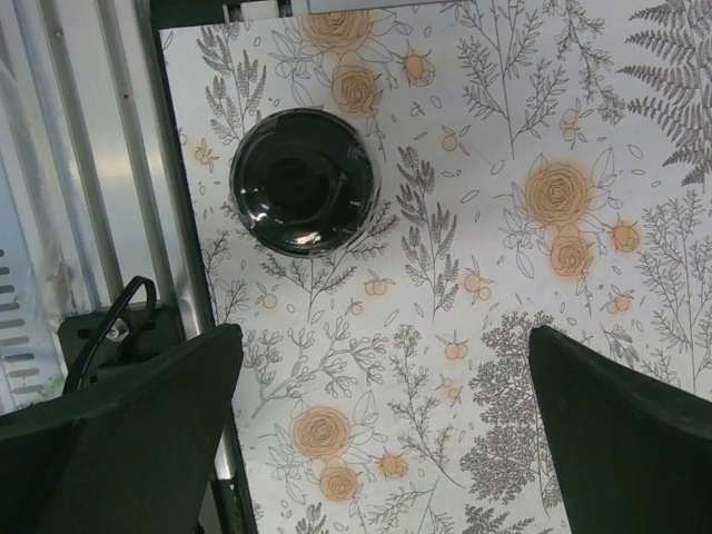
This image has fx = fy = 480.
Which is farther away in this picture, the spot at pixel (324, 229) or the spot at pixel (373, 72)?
the spot at pixel (373, 72)
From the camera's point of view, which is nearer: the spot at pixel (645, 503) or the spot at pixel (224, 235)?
the spot at pixel (645, 503)
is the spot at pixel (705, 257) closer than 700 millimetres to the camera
yes
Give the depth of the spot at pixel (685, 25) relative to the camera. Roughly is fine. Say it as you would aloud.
two hundred seventy-six millimetres
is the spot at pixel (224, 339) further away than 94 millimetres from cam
yes
